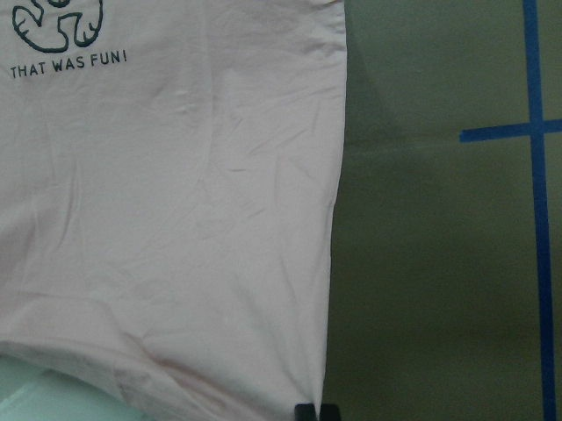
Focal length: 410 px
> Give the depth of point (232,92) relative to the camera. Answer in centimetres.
32 cm
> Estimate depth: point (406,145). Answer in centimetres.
34 cm
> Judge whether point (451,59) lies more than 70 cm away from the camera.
nope
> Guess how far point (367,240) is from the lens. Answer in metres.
0.34 m
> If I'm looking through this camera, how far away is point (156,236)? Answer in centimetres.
30 cm
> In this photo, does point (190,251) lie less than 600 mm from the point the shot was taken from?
yep
